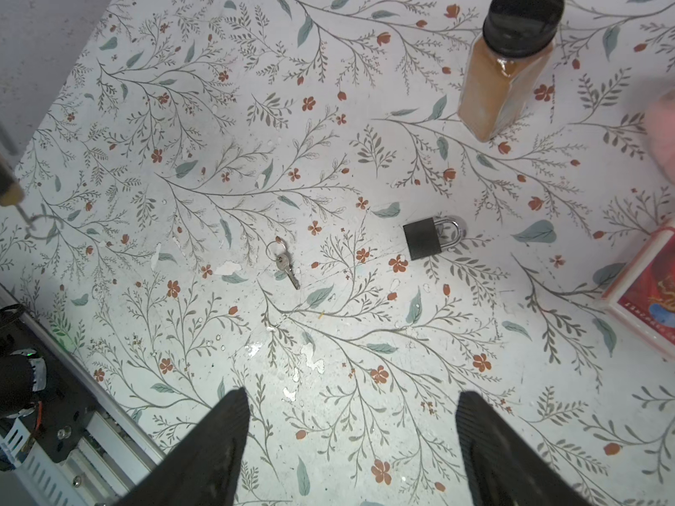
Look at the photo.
Q1. In the displayed image, does the spice jar lie down or up relative to the key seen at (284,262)?
A1. Up.

Q2. If the spice jar stays put, which way does the key go to reach it, right or left?
A2. Right.

Q3. Suppose the key doesn't move. Would the spice jar have to travel farther from the camera or closer to the camera to reach it?
A3. Farther.

